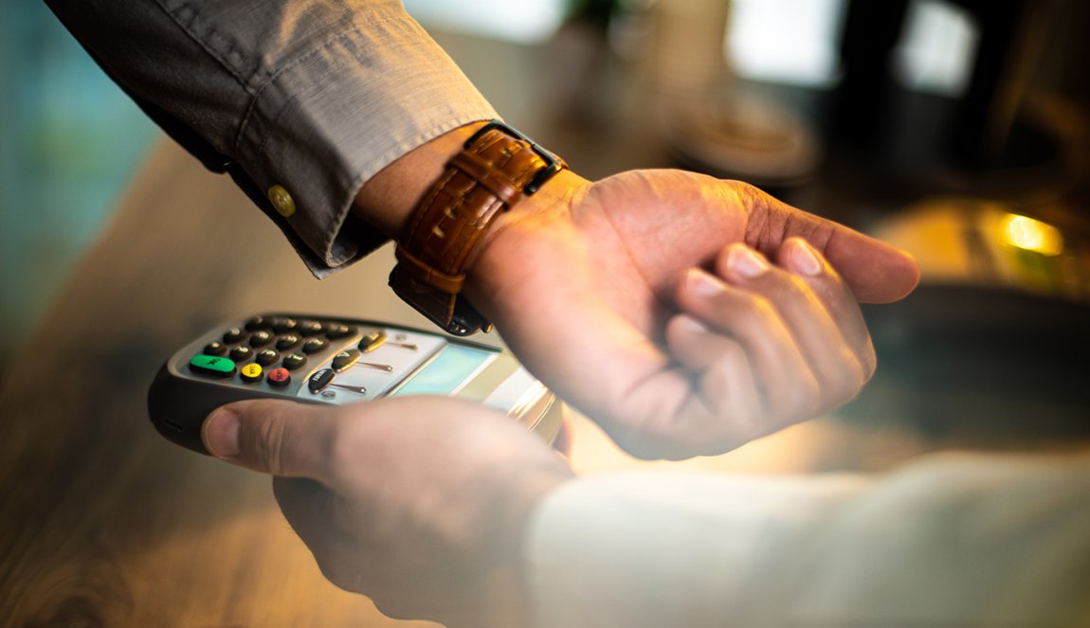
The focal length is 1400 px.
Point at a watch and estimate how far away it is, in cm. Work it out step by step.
Position in the image: (464, 221)
Edge pixels: (416, 311), (515, 130)
Size in the image = sqrt((515 - 416)^2 + (311 - 130)^2) = 206 px
Actual size: about 7.2 cm
Distance from the camera = focal length * actual size / size in the image = 1400 * 7.2 / 206 = 48.9 cm
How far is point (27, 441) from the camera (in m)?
0.490
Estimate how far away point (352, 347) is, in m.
0.479
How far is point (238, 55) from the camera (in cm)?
51.4
